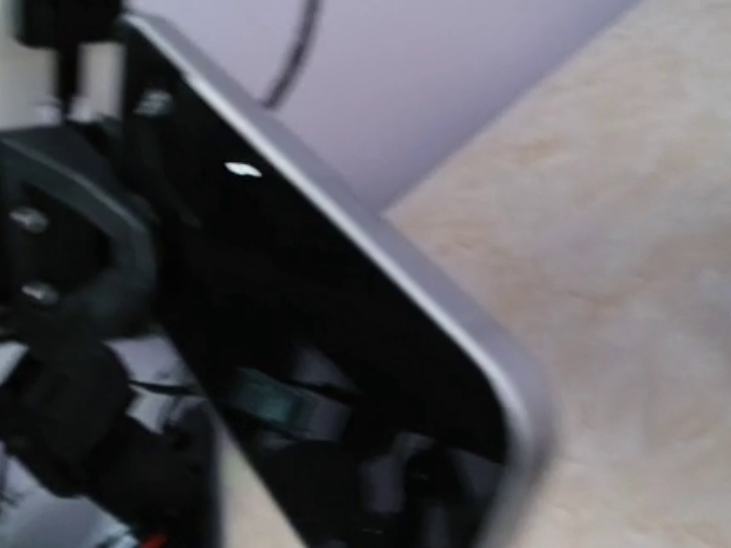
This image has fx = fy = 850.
distance from camera to the spot at pixel (165, 242) ... 7.5 inches
farther from viewpoint the spot at pixel (547, 426) vs the spot at pixel (188, 510) ... the spot at pixel (188, 510)
farther item, the spot at pixel (386, 163) vs the spot at pixel (527, 307) ... the spot at pixel (386, 163)
camera range to the spot at pixel (69, 486) ... 19.8 inches
lens-to-spot at pixel (641, 473) distance ... 13.2 inches
estimated 3D distance, the spot at pixel (527, 307) to the spot at pixel (547, 426) ... 14.5 inches
